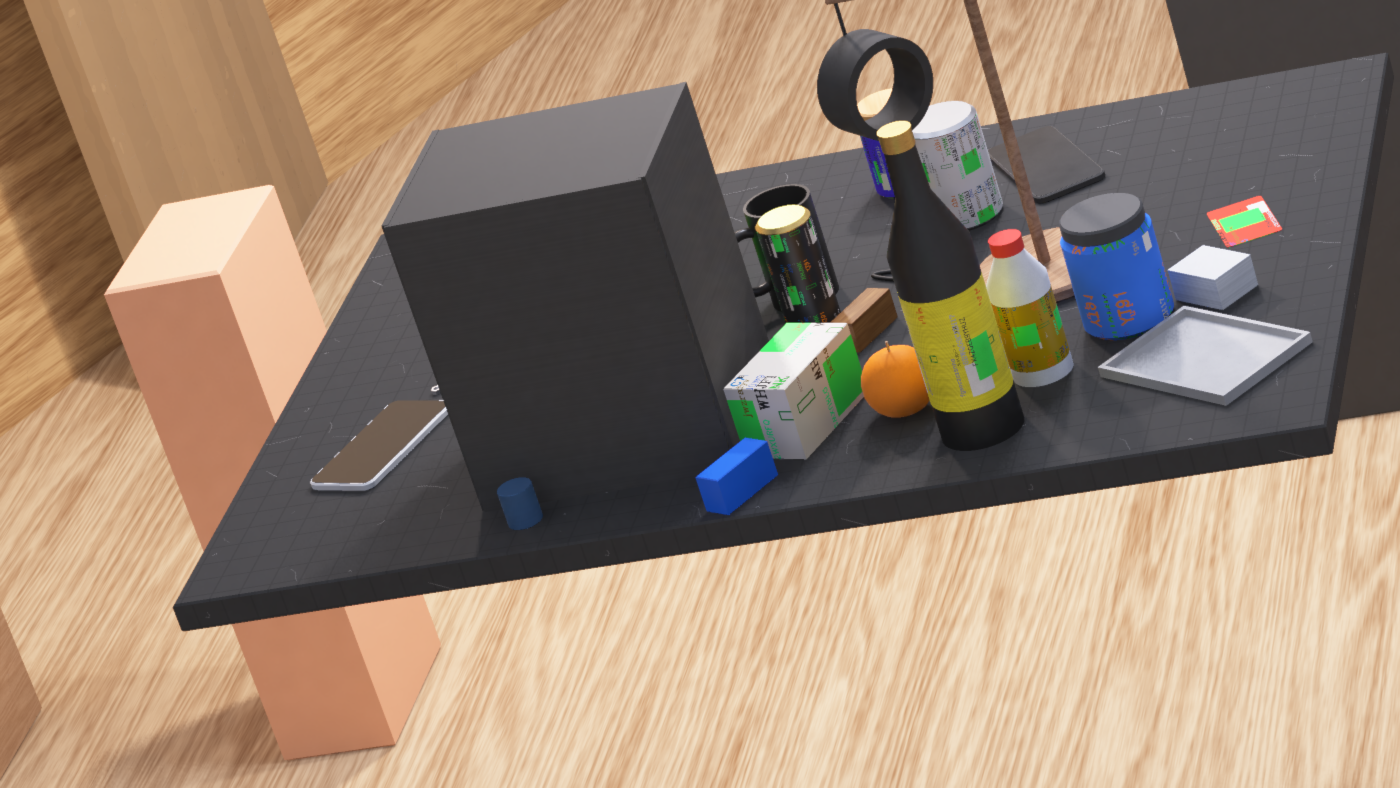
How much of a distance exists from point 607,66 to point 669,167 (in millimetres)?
3288

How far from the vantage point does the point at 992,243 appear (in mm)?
4112

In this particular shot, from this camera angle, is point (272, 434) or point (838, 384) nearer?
point (838, 384)

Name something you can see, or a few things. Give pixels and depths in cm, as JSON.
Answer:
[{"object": "cylinder", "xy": [519, 503], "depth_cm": 418.4}, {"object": "bottle", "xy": [1026, 313], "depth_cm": 411.8}]

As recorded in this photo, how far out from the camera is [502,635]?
19.019ft

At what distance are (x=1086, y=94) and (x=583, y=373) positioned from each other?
271.1 cm

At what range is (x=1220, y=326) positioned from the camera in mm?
4145

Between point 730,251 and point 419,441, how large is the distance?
0.38 meters

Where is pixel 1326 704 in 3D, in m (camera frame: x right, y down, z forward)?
(0.690, 0.342, 5.098)

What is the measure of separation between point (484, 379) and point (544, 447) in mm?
85

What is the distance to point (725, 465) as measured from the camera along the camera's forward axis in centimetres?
410.9

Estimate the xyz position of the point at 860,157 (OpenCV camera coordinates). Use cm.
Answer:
(16.4, -24.1, 471.6)

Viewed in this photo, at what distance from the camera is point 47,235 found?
6.84 metres

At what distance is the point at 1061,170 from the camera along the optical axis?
4526 millimetres

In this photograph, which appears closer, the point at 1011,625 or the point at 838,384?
the point at 838,384

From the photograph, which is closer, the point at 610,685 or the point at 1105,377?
the point at 1105,377

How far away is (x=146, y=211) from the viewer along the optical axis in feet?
21.73

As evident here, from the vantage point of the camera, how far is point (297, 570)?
13.961 feet
